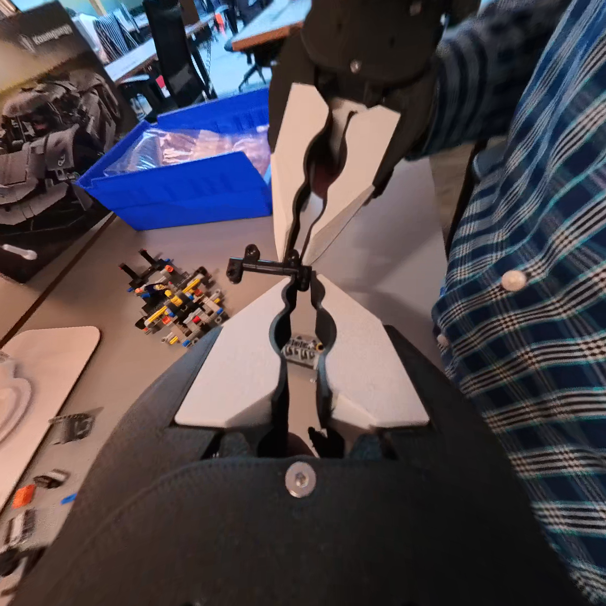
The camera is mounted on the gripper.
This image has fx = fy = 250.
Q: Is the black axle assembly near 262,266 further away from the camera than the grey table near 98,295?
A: No.
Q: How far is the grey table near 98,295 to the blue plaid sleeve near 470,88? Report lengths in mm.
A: 497 millimeters.
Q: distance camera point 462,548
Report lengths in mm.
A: 41 millimeters.
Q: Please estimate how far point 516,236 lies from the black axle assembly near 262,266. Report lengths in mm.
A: 147 millimeters.
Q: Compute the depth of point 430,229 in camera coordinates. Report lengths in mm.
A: 295 millimeters.
